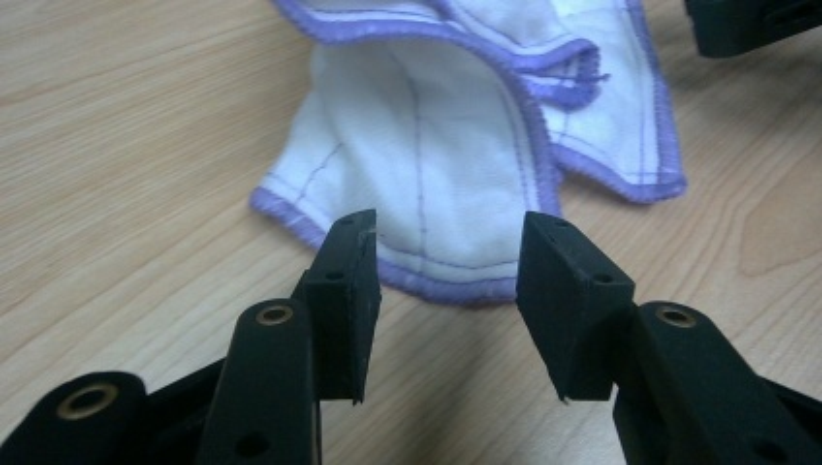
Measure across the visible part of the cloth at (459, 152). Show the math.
Physical span ≈ 13.5 cm
Edge pixels: (284, 152), (677, 152)
Span in pixels = 677 − 284 = 393 px
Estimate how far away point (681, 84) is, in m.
0.177
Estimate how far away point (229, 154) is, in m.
0.152
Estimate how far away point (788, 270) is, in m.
0.132
